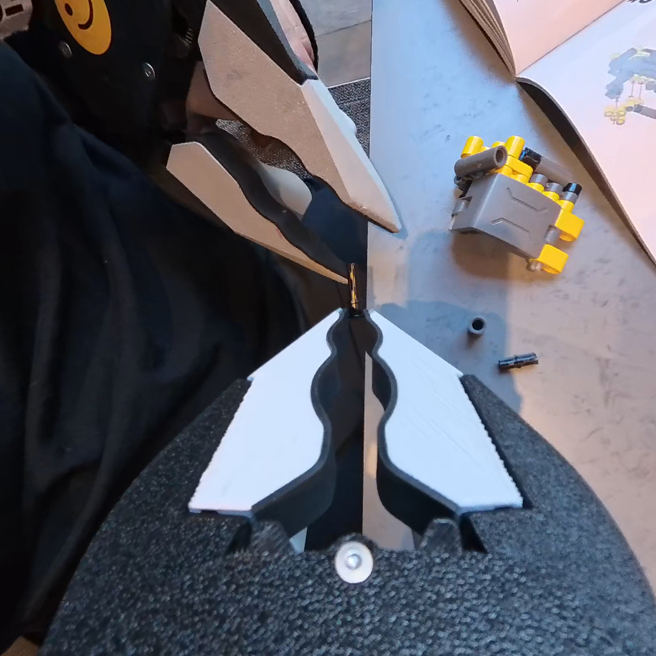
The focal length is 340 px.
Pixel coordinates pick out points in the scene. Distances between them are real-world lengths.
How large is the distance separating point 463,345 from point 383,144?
0.117 meters

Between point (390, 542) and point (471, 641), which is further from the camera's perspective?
point (390, 542)

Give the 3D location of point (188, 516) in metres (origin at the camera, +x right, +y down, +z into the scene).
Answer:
(-0.025, 0.035, 0.062)

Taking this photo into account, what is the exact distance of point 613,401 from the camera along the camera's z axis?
132 millimetres

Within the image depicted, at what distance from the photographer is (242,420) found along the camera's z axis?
0.271 ft

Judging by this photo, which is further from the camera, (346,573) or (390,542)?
(390,542)

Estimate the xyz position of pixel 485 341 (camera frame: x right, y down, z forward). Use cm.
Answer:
(7.7, 0.7, 15.5)

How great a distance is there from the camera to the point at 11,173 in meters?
0.178

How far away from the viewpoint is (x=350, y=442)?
0.180 meters

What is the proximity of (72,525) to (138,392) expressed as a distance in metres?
0.073

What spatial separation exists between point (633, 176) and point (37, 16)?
0.822ft

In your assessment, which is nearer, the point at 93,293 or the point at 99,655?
the point at 99,655

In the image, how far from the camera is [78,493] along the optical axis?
0.173 meters

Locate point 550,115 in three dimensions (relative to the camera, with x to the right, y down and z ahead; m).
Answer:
(0.106, -0.099, 0.156)

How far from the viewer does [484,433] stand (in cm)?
7.5

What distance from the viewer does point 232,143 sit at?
0.558ft

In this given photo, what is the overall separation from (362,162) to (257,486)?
0.125m

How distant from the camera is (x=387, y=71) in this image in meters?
0.191

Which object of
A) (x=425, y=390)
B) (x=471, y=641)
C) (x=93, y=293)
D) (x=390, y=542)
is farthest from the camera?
(x=93, y=293)

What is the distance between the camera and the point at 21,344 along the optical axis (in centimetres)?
16.8

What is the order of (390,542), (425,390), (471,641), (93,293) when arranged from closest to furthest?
1. (471,641)
2. (425,390)
3. (390,542)
4. (93,293)

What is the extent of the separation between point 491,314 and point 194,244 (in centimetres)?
19.2

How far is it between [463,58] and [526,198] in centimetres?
9.4
